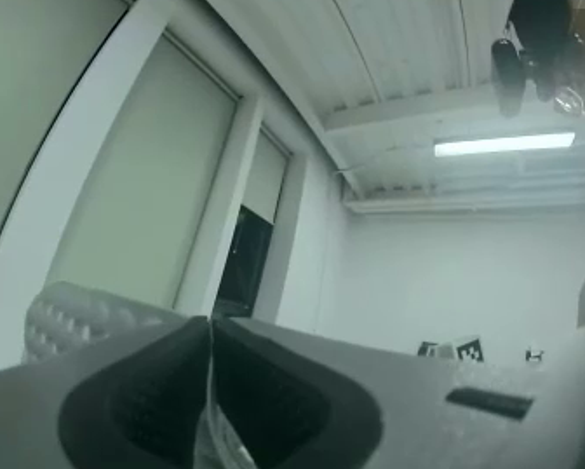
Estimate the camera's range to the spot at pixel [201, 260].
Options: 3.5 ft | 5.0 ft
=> 5.0 ft
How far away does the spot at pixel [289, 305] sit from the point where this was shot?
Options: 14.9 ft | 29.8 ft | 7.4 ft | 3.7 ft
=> 7.4 ft
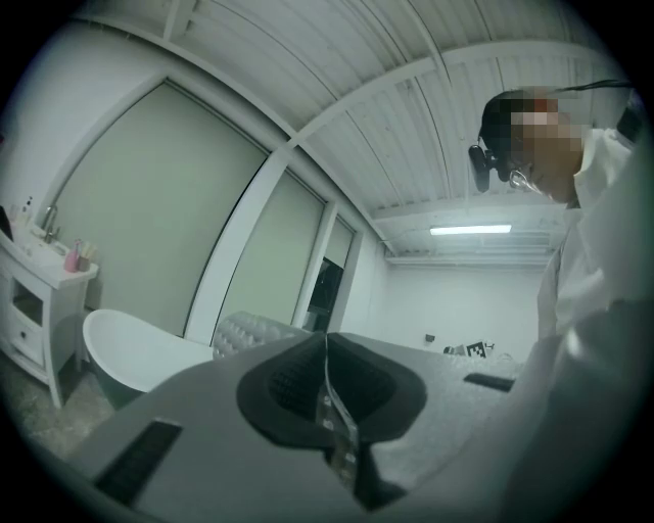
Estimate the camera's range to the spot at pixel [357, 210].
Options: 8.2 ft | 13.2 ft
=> 8.2 ft
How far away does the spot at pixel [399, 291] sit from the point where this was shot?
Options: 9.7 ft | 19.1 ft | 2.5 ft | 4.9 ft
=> 9.7 ft
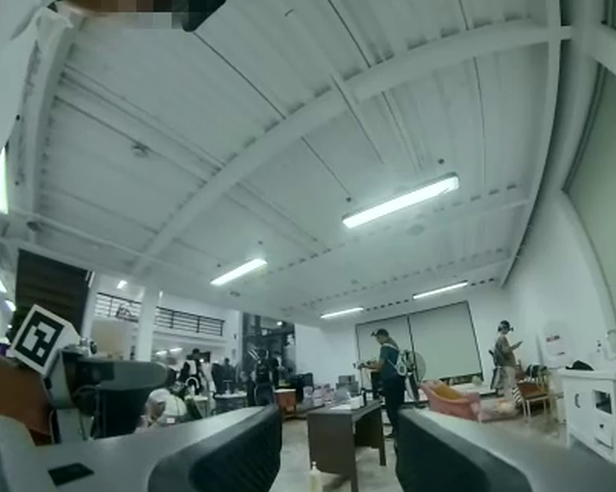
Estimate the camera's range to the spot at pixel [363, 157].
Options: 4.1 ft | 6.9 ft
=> 6.9 ft
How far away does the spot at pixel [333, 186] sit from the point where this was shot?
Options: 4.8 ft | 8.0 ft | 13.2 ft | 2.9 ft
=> 8.0 ft
